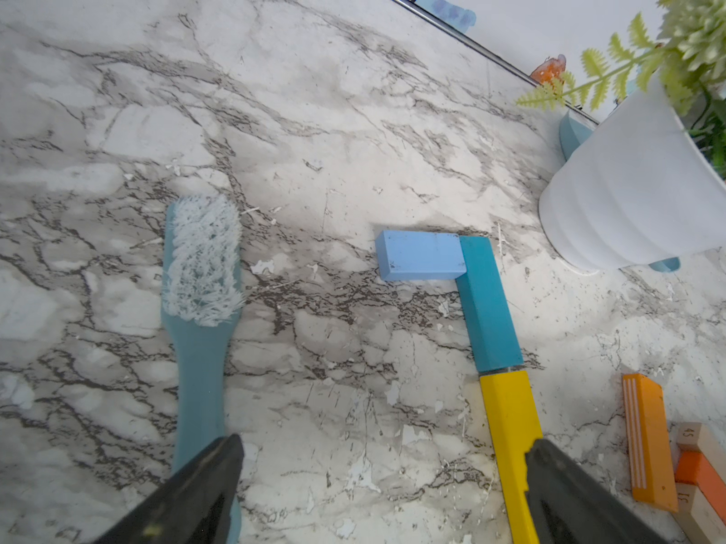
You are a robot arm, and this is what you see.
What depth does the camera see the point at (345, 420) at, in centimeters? 16.6
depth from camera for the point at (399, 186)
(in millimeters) 237
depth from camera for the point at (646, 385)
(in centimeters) 23.6
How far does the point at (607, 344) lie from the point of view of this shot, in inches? 10.1
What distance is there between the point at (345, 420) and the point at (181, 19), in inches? 10.7
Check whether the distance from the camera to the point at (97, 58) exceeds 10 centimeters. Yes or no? yes
